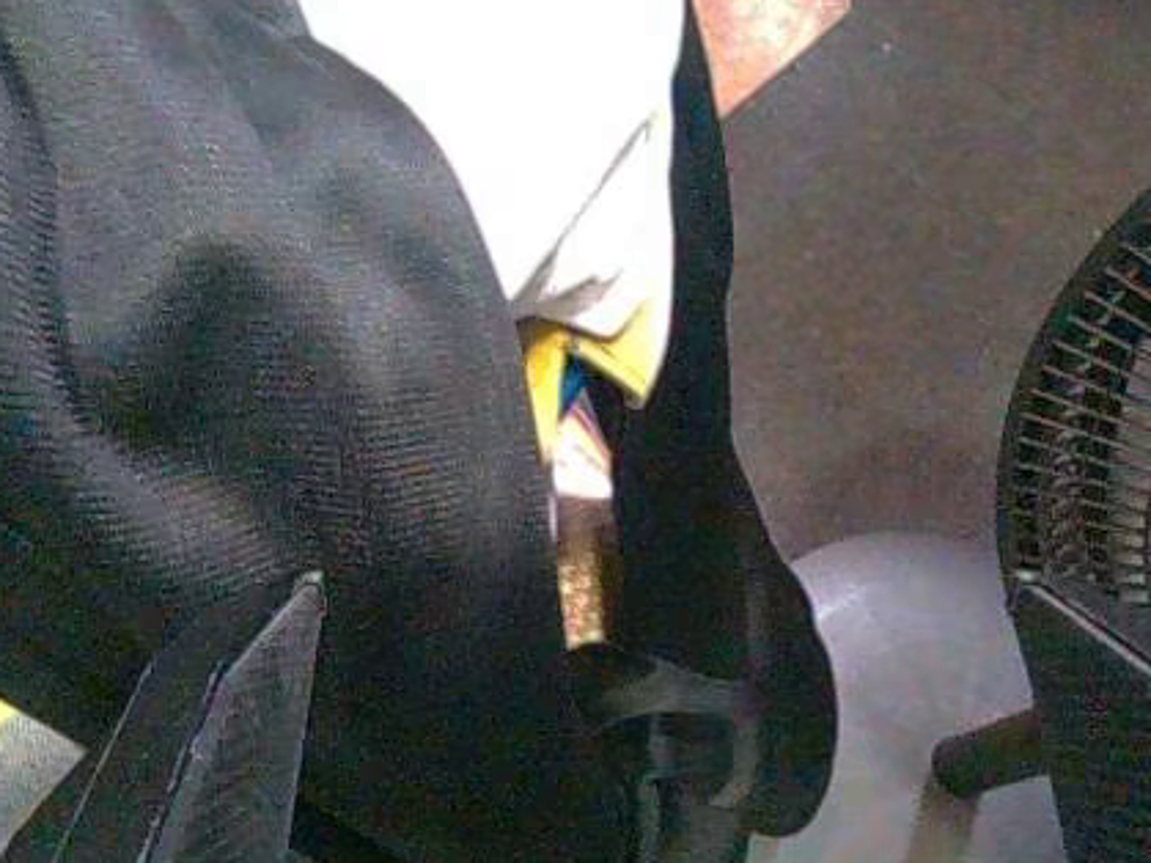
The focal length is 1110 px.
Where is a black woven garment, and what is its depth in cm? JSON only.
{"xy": [97, 317], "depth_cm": 10.2}
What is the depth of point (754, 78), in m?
0.906
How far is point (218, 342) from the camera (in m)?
0.111
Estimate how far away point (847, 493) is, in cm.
79.1
